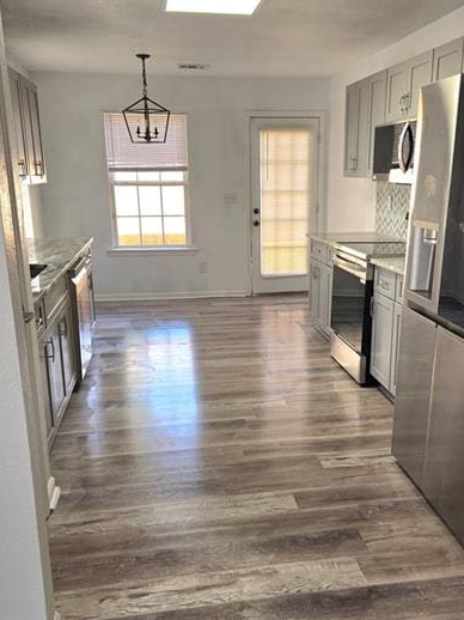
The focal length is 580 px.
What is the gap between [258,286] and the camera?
719 centimetres

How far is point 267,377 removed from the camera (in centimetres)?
435

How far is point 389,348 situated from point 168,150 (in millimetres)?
4073

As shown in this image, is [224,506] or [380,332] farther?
[380,332]

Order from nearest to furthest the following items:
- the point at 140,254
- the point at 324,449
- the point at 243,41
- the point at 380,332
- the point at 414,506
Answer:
the point at 414,506 < the point at 324,449 < the point at 380,332 < the point at 243,41 < the point at 140,254

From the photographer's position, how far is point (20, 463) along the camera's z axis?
1.66 m

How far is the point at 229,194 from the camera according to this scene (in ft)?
22.7

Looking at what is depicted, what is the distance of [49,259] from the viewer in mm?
4057

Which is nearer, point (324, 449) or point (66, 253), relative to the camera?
point (324, 449)

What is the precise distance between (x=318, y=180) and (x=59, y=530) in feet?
17.9

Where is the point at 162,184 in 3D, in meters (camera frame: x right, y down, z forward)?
(-0.81, -1.44, 6.86)

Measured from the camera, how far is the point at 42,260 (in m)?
4.02

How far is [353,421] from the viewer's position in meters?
3.53

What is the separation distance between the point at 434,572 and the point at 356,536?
347 mm

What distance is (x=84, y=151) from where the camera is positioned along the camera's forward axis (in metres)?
6.65

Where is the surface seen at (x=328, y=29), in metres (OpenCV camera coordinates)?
(0.71, -2.05, 4.35)

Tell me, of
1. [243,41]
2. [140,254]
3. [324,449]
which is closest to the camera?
[324,449]

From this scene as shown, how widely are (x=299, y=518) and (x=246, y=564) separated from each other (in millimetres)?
388

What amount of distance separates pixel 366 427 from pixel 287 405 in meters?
0.59

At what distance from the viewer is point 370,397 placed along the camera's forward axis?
12.8ft

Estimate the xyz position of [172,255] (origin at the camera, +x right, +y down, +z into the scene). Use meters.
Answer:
(-0.70, -0.64, 7.03)

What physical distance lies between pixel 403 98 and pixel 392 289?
1388 mm

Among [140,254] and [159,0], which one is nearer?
[159,0]
